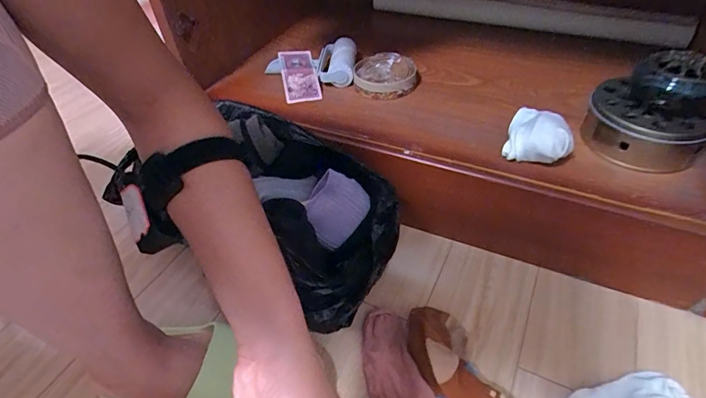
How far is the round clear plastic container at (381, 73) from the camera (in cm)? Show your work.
Opposite edges: (353, 75), (418, 75)
Actual size ≈ 10.8 cm
Apparent size = 418 − 353 = 65 px
Focal length ≈ 410 px
Distance = focal length × actual size / apparent size = 410 × 10.8 / 65 = 68.1 cm
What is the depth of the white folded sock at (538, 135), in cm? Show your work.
Opposite edges: (502, 147), (574, 146)
Actual size ≈ 9.4 cm
Apparent size = √((574 − 502)² + (147 − 146)²) = 72 px
Distance = focal length × actual size / apparent size = 410 × 9.4 / 72 = 53.5 cm
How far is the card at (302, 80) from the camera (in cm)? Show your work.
Opposite edges: (295, 51), (305, 102)
Actual size ≈ 8.9 cm
Apparent size = √((305 − 295)² + (102 − 51)²) = 52 px
Distance = focal length × actual size / apparent size = 410 × 8.9 / 52 = 70.2 cm
